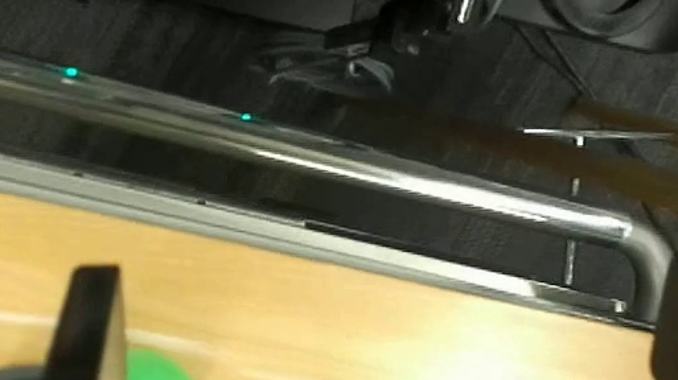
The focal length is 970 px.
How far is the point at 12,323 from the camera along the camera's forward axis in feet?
1.527

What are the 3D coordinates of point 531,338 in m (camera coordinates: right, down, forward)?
(0.114, 0.089, 0.586)

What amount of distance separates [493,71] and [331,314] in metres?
1.076

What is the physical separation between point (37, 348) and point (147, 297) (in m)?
0.065

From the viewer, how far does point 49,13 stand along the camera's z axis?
4.181ft

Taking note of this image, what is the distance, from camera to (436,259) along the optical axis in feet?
1.922

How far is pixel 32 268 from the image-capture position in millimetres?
470

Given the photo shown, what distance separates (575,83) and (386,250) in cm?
111.3

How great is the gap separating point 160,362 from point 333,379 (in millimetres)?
114

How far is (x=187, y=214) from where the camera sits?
525 millimetres

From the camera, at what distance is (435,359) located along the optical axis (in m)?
0.567

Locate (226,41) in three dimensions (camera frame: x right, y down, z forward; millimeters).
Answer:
(-157, -204, 1352)

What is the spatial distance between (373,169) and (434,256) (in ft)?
0.209

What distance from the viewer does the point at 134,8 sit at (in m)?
1.312

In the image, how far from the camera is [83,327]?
0.128 m

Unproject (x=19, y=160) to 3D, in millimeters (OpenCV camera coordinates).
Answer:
(-166, -16, 493)

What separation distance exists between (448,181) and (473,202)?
0.075 feet

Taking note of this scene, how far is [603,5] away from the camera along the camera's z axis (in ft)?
1.680
